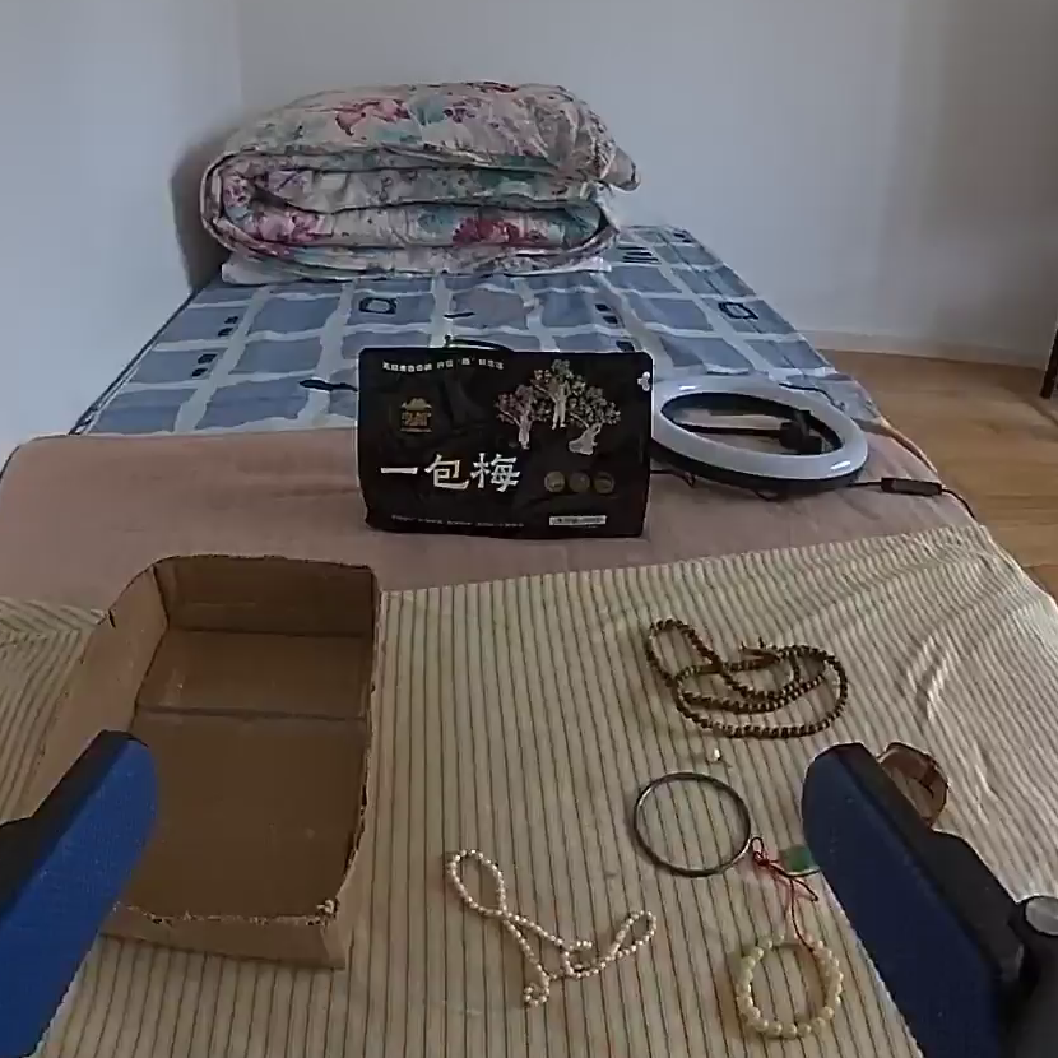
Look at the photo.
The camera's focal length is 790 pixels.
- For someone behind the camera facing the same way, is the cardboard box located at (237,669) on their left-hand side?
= yes
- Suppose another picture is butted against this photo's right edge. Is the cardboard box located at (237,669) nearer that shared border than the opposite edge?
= no
